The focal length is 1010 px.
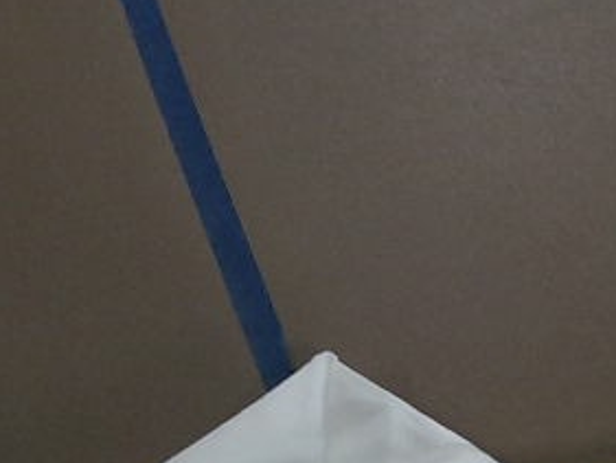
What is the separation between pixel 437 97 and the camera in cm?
29.3

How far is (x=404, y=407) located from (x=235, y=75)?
0.358ft

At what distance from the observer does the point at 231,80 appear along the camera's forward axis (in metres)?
0.302

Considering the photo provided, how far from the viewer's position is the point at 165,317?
0.281m

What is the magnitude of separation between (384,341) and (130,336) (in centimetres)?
6.9

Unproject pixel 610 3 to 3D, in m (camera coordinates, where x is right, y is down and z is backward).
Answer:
(0.089, -0.067, -0.296)

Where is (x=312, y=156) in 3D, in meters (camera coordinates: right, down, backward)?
(0.001, -0.021, -0.291)

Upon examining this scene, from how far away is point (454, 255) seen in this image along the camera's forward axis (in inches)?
10.88

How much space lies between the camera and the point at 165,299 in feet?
0.928

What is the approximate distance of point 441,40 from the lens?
0.298 m

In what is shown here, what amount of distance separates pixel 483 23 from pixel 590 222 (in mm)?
69

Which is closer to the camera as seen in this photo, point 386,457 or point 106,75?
point 386,457

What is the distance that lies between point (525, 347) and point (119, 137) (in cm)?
13.0

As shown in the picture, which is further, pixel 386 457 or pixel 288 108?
pixel 288 108

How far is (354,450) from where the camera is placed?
260 millimetres

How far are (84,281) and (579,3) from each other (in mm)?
163

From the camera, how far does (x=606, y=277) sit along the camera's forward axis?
26.9 centimetres

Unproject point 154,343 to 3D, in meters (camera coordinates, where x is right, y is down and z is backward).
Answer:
(-0.041, 0.030, -0.279)

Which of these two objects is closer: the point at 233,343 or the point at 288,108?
the point at 233,343

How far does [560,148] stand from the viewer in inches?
11.13
